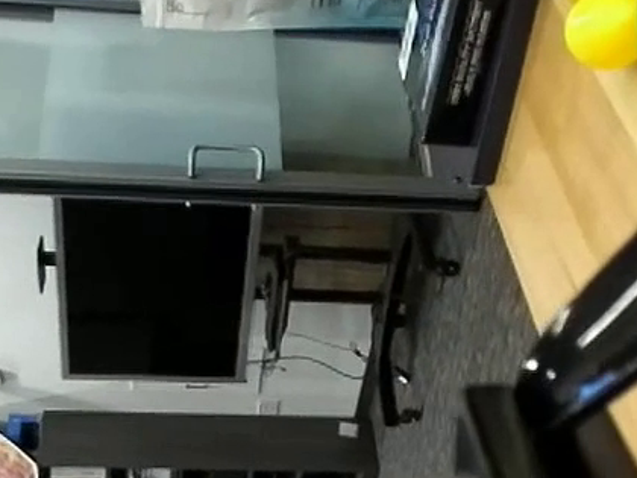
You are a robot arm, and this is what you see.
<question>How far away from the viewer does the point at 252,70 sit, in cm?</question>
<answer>415 centimetres</answer>
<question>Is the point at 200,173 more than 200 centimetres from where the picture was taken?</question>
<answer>Yes</answer>
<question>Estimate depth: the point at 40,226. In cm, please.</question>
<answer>433 centimetres</answer>
